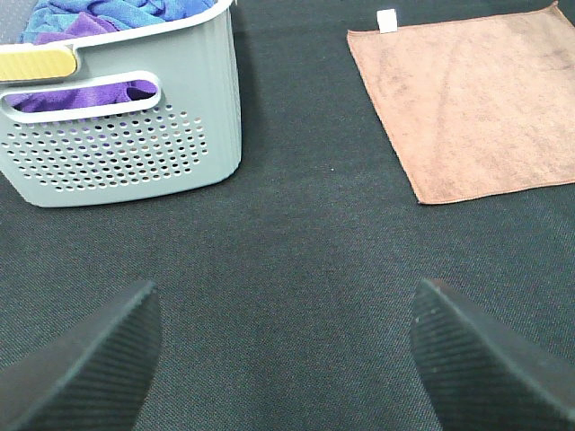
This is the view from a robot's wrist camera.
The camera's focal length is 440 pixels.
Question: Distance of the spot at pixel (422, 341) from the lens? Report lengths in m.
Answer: 0.114 m

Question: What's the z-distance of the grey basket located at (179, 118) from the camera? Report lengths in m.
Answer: 0.392 m

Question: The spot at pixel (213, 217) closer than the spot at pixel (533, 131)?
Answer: Yes

